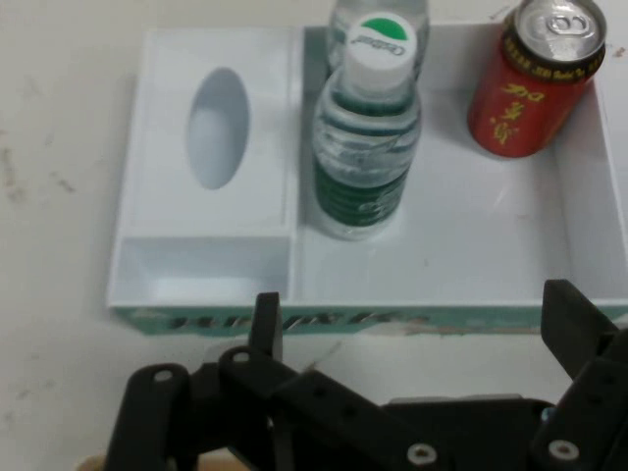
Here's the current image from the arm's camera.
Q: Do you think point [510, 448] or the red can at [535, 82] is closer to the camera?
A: point [510, 448]
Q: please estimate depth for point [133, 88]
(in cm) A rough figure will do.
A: 50
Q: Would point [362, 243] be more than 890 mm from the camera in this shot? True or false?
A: false
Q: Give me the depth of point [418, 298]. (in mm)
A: 413
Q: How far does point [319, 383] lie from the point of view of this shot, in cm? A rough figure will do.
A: 12
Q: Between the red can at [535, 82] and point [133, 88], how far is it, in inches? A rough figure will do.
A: 12
